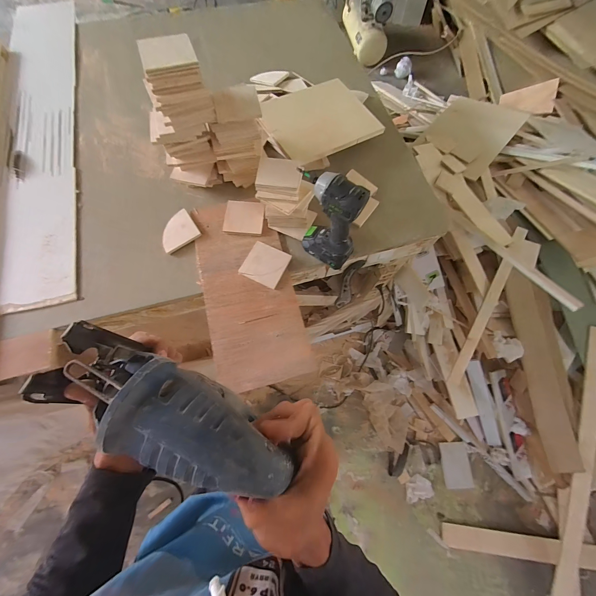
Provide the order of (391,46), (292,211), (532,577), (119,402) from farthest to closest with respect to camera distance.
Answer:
(391,46) > (532,577) > (292,211) > (119,402)

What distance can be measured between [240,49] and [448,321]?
53.91 inches

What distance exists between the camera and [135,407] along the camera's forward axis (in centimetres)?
19.9

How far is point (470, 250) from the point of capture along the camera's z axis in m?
1.142

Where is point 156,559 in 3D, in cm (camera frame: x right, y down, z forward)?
(-13.3, 24.5, 25.8)

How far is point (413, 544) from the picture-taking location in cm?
113.9

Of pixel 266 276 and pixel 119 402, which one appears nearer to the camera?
pixel 119 402

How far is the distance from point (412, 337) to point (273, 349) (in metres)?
0.731

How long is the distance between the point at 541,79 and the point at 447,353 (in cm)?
164.9

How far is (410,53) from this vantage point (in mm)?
2001

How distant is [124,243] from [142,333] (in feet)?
1.665

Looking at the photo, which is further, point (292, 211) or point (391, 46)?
point (391, 46)

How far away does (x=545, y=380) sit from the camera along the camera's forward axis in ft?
3.641

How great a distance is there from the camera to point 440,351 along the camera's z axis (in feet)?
3.975

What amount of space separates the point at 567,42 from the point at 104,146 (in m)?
2.195

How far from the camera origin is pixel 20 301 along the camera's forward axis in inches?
24.90

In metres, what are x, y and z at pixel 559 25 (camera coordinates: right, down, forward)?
(1.322, -1.379, 1.391)

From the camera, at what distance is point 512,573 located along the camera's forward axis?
1.050 meters

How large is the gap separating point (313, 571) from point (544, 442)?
1338mm

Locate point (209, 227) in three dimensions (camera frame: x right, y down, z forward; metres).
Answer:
(-0.233, -0.185, 0.721)

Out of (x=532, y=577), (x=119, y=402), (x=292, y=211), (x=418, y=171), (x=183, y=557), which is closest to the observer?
(x=119, y=402)

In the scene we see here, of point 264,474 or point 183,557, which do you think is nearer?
point 264,474

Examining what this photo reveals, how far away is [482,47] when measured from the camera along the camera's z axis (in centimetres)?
162.7
